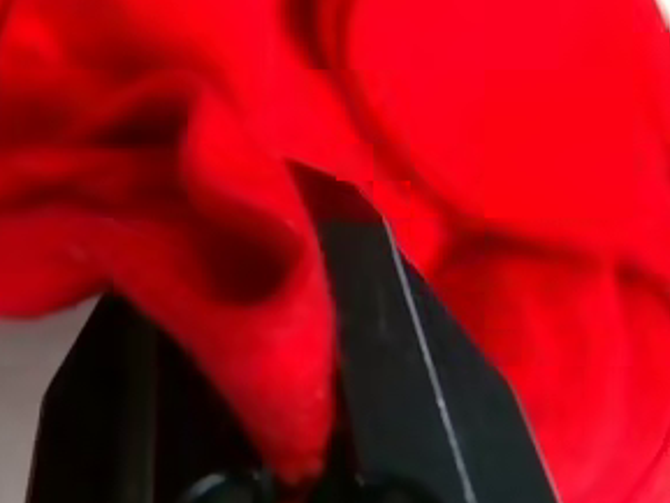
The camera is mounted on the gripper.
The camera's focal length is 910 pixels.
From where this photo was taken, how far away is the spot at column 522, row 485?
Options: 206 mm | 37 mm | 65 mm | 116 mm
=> 65 mm
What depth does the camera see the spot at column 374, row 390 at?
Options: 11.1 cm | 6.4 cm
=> 6.4 cm
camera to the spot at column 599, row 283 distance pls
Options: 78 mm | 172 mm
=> 172 mm
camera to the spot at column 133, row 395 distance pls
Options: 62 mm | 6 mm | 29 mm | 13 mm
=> 62 mm
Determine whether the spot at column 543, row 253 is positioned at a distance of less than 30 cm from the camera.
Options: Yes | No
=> Yes
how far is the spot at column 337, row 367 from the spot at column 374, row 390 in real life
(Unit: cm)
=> 0.3 cm
